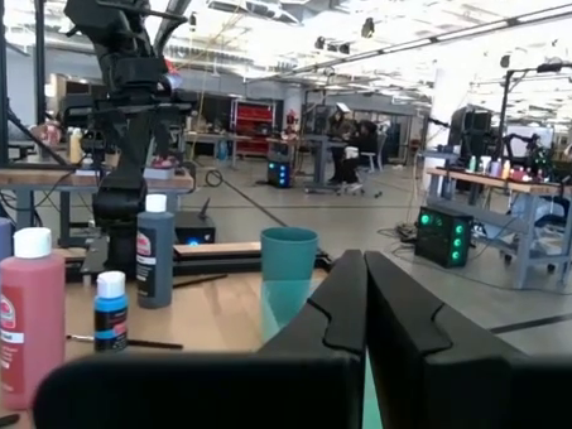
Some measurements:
Prompt: For the next grasp on the pink-red bottle at (33, 270), shift left or shift right?
Options: left | right
Response: left

Prompt: Shift the hand to face the blue bottle at (111, 298): how much over and up or down?
Options: left: 24.4cm, up: 19.9cm | right: 24.4cm, down: 19.9cm | right: 24.4cm, up: 19.9cm | left: 24.4cm, down: 19.9cm
Response: left: 24.4cm, down: 19.9cm

Prompt: From the hand camera, give the pink-red bottle at (33, 270)'s vertical offset from the gripper centerline.
Options: up: 12.8cm | down: 12.8cm
Response: down: 12.8cm

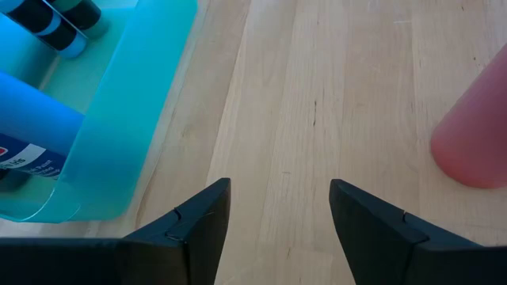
Prompt: For the next grasp on the pink bottle at (469, 138), shift left or shift right?
Options: right | left
Response: right

Prompt: From the hand camera, give the pink bottle at (469, 138)'s vertical offset from the gripper centerline. Answer in cm.
Response: Up: 1.6cm.

